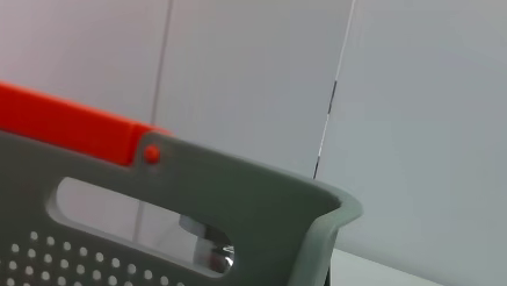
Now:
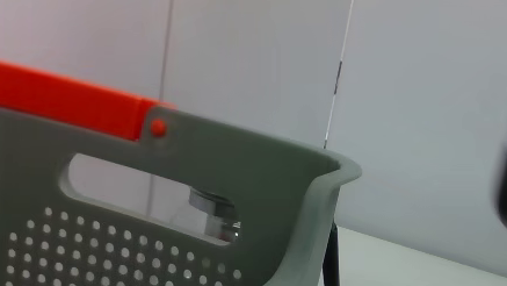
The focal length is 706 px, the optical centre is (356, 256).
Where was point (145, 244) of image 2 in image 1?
[134, 273]
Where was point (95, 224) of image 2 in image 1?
[82, 251]
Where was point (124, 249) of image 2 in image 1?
[112, 277]
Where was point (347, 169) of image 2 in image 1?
[348, 207]
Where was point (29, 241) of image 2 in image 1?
[13, 265]
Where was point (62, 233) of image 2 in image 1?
[47, 258]
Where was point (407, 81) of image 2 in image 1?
[402, 104]
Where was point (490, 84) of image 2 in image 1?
[484, 109]
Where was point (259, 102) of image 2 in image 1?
[252, 121]
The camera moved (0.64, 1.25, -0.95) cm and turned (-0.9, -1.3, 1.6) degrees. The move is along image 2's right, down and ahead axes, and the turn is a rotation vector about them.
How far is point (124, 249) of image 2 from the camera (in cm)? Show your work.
Match in image 1: (112, 277)
Lens distortion: small
Corrected for the turn = (112, 277) rotated by (0.9, 1.3, -1.6) degrees = (130, 272)
Disparity in y = 272 - 249 = 23 px
Pixels from centre = 272 - 256 = 16 px
Depth = (focal length · move down - pixels from centre · move ahead) / disparity = (706 · 1.25 - 16 · (-0.95)) / 23 = (882.5 - (-15.2)) / 23 = 897.7 / 23 = 39.0 cm
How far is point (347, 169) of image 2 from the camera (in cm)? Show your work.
Match in image 1: (348, 207)
Lens distortion: small
Corrected for the turn = (348, 207) rotated by (0.9, 1.3, -1.6) degrees = (362, 196)
Disparity in y = 196 - 169 = 27 px
Pixels from centre = 196 - 256 = -60 px
Depth = (focal length · move down - pixels from centre · move ahead) / disparity = (706 · 1.25 - (-60) · (-0.95)) / 27 = (882.5 - 57) / 27 = 825.5 / 27 = 30.6 cm
